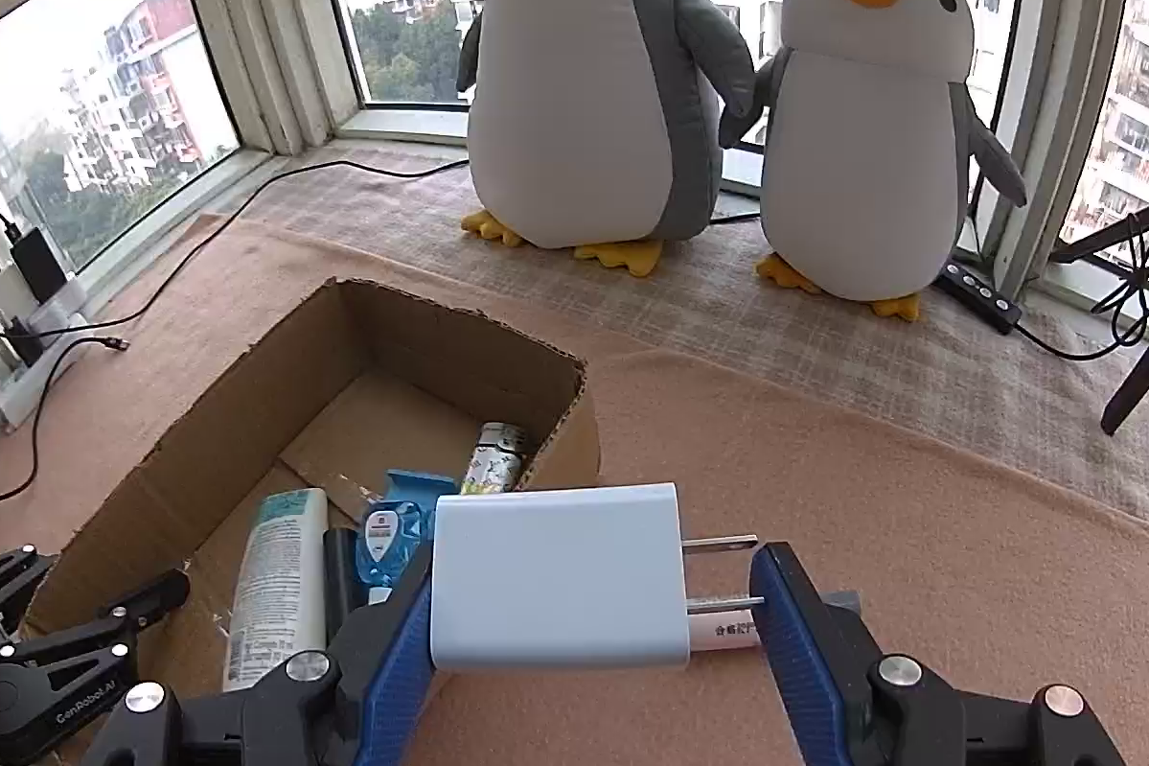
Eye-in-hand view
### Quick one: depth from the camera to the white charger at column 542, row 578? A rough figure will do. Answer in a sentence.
The camera is separated from the white charger at column 542, row 578 by 4 inches.

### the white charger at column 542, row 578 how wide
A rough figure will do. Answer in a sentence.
In reality, the white charger at column 542, row 578 is 2 inches wide.

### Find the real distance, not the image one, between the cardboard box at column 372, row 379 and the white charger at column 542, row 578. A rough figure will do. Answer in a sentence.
Measured point to point, the cardboard box at column 372, row 379 and the white charger at column 542, row 578 are 10 inches apart.

